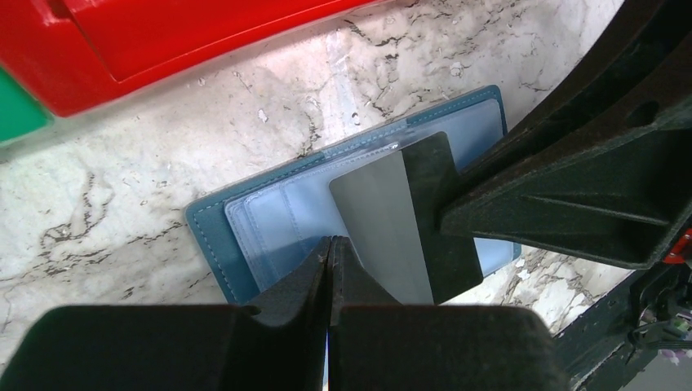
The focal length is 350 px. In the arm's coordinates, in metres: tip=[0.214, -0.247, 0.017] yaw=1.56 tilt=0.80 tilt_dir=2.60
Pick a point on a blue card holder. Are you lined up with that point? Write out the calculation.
Blue card holder: at (246, 272)
Going straight down, the gripper lands at: (323, 238)
Offset right in the picture ~ -0.036 m
Offset up in the picture ~ -0.007 m
Picture right, in the arm's axes = (cos(yaw), sin(yaw)) = (cos(1.56), sin(1.56)) = (0.011, 1.000)
Picture up, in the arm's axes = (-sin(yaw), cos(yaw)) = (-1.000, 0.011)
Move = offset right * picture right + offset up * picture up = -0.036 * (0.011, 1.000) + (-0.007) * (-1.000, 0.011) = (0.007, -0.036) m
Goal = tip + move = (0.214, -0.247) + (0.007, -0.036) = (0.221, -0.283) m
Distance to move = sqrt(0.007**2 + (-0.036)**2) = 0.037 m
Lined up (within 0.02 m)? 0.037 >= 0.02, so no
